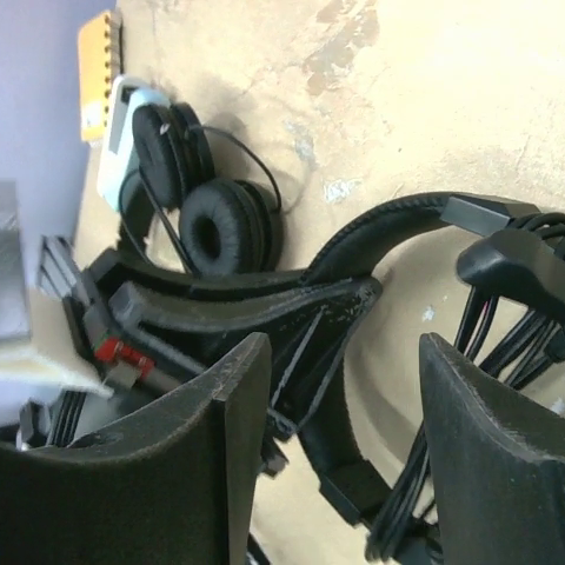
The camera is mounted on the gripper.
**Question:** How far forward of the tool tip is the large black over-ear headphones near [227, 244], along the tool axis?
A: 12.3 centimetres B: 4.2 centimetres C: 7.2 centimetres
**Answer:** A

**Question:** Is 19 centimetres more than the distance from the fingertips to the tan notebook?
A: No B: Yes
**Answer:** A

**Question:** Left or right: where is the large black over-ear headphones near [227, 244] relative to the jaws?
A: right B: left
**Answer:** B

